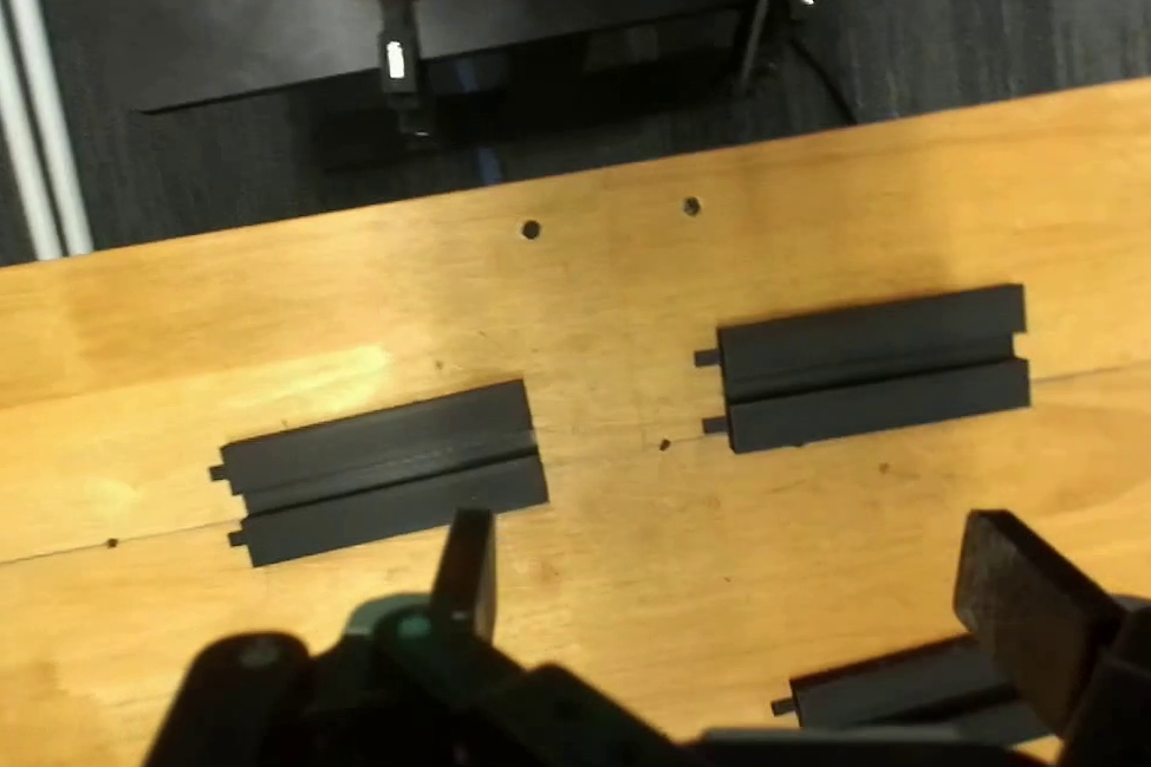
Query: Is the grooved black bar at (871, 342) slimmer than 0.95 in?
(A) Yes (B) No
Result: (B)
Query: To get the grooved black bar at (871, 342) to the horizontal middle of the wrist-camera image, which way does it need to be moved sideways?
(A) right (B) left
Result: (B)
